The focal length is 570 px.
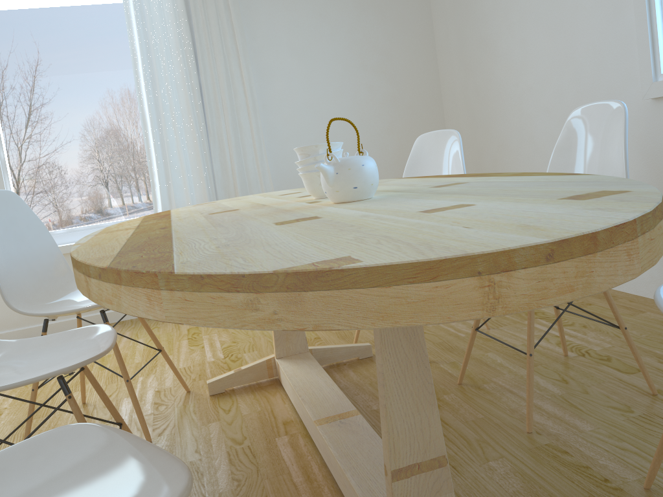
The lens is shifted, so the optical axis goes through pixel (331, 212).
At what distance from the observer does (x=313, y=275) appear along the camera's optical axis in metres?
0.60

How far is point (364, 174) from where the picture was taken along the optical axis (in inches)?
54.6

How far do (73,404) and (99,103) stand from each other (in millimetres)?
2801

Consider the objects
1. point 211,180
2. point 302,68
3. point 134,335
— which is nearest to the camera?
point 134,335

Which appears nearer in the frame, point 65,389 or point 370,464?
point 65,389

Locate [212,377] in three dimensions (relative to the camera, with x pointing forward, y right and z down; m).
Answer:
(2.42, -0.50, 0.70)

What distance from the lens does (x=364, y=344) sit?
239cm

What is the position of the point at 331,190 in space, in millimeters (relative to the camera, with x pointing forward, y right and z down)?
(1403, -1, -53)

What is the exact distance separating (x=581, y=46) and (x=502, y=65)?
689mm

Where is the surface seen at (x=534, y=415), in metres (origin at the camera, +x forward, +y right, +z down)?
(1.70, 0.60, 0.61)

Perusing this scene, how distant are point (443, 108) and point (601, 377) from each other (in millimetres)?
2689

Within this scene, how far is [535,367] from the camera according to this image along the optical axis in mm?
2052

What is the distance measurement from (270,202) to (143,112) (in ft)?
6.94

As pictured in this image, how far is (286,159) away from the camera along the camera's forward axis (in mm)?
3940

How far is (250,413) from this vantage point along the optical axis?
6.59 ft

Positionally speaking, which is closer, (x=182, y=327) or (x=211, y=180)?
(x=182, y=327)

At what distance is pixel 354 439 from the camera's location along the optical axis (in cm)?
152

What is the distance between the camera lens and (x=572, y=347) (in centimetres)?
218

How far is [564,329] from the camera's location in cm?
240

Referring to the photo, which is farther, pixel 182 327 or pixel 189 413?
pixel 182 327

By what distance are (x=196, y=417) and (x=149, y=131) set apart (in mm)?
2129

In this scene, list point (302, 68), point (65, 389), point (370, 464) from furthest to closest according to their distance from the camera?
point (302, 68), point (370, 464), point (65, 389)

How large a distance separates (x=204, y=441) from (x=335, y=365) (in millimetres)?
665
